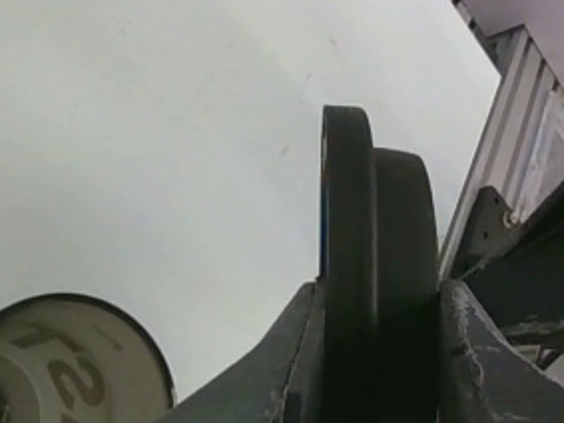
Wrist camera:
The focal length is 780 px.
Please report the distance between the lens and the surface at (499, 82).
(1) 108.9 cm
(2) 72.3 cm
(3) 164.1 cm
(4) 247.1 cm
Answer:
2
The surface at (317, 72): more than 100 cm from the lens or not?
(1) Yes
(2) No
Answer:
2
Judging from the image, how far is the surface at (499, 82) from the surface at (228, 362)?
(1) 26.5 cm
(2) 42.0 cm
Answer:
2
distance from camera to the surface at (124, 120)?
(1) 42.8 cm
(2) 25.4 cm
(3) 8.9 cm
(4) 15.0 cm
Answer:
1
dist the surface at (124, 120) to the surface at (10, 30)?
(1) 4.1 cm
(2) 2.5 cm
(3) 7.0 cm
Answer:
3
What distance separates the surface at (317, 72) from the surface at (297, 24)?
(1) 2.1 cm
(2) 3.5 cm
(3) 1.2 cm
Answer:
2
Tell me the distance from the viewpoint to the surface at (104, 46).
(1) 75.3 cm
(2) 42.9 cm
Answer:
2
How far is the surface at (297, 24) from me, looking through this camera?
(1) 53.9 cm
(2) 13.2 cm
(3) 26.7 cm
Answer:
1
